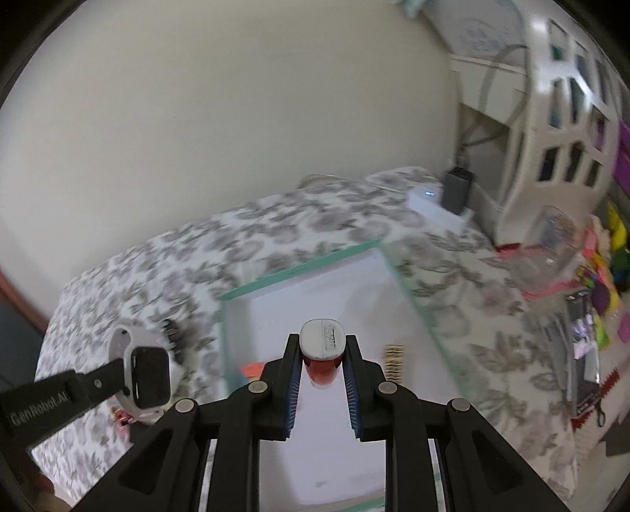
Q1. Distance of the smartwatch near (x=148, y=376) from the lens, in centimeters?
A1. 9.8 cm

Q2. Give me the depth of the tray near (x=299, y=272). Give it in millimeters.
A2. 324 mm

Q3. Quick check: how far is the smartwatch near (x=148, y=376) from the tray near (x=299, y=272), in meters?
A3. 0.242 m

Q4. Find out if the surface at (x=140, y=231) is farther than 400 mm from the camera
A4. yes

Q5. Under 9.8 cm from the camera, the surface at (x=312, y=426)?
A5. no

